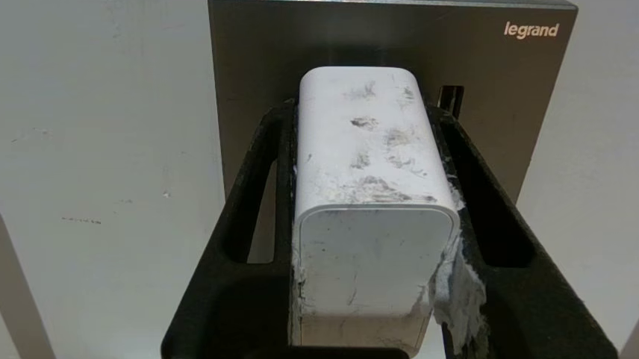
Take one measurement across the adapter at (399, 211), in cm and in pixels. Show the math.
Physical size: about 2.8 cm
Opposite edges: (296, 206), (458, 214)
Size in pixels = sqrt((458 - 296)^2 + (214 - 206)^2) = 162 px
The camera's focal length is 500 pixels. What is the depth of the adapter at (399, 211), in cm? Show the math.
Depth = focal length * physical size / size in pixels = 500 * 2.8 / 162 = 8.6 cm
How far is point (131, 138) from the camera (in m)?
0.144
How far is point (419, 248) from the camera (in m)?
0.089
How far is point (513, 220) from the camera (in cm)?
8.8
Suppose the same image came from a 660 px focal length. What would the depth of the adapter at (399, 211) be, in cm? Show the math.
Depth = focal length * physical size / size in pixels = 660 * 2.8 / 162 = 11.4 cm
